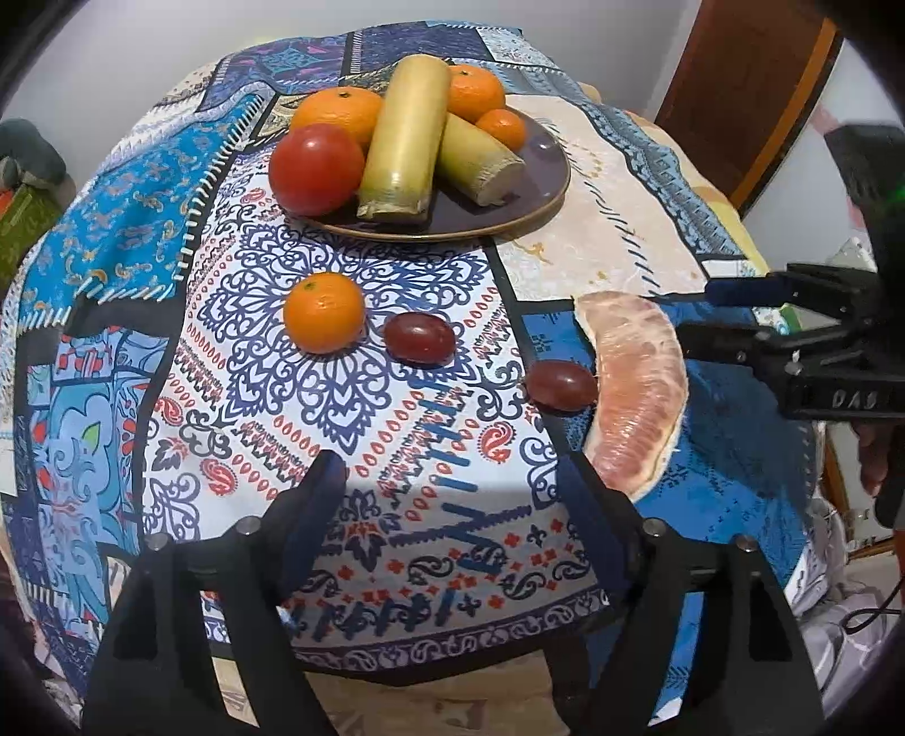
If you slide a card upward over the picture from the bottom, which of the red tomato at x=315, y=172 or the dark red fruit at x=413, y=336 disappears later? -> the red tomato
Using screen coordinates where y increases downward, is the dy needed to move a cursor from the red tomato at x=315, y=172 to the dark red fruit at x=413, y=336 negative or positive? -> positive
